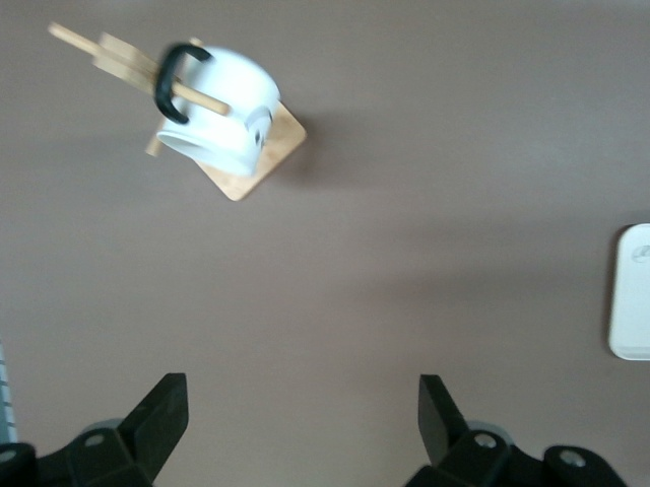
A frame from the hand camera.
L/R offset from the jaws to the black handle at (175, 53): left by 10.5 cm
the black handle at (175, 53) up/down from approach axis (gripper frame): up by 19.7 cm
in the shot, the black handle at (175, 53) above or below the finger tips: above
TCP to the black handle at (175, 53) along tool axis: 14.7 cm
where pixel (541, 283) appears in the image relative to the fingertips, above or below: above
